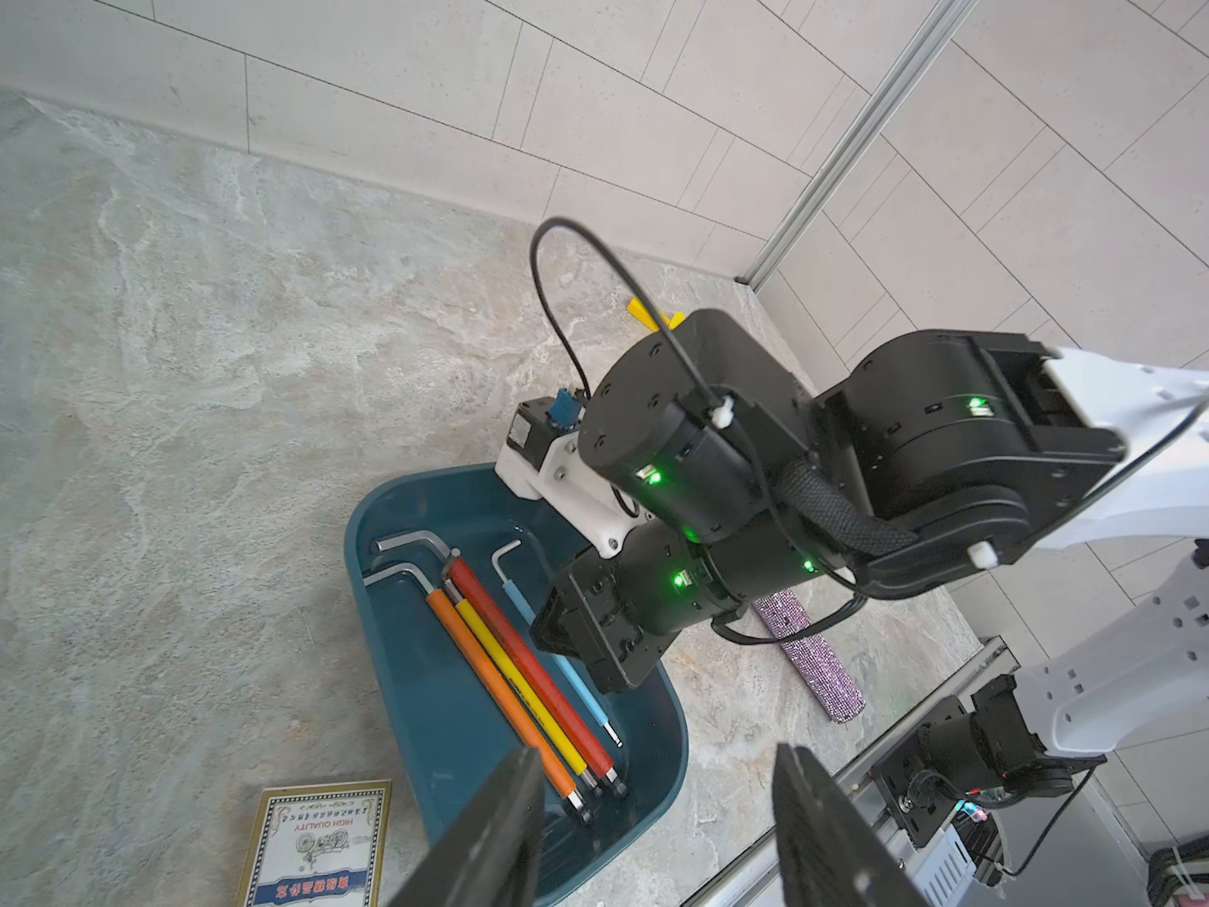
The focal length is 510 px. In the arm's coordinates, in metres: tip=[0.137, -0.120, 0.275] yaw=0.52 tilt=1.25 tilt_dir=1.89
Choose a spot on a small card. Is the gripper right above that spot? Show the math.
Small card: pixel (317, 839)
Going straight down, the gripper lands at: (406, 882)
Gap right in the picture ≈ -0.048 m
Gap up in the picture ≈ 0.013 m
Picture right, in the arm's axes = (cos(yaw), sin(yaw)) = (cos(0.52), sin(0.52)) = (0.868, 0.497)
Picture up, in the arm's axes = (-sin(yaw), cos(yaw)) = (-0.497, 0.868)
Move = gap right · picture right + gap up · picture up = -0.048 · (0.868, 0.497) + 0.013 · (-0.497, 0.868) = (-0.048, -0.013) m
Target = tip + move = (0.137, -0.120) + (-0.048, -0.013) = (0.089, -0.133) m
Length of the move = √((-0.048)² + (-0.013)²) = 0.050 m
Lined up (within 0.02 m)? 0.050 ≥ 0.02, so no
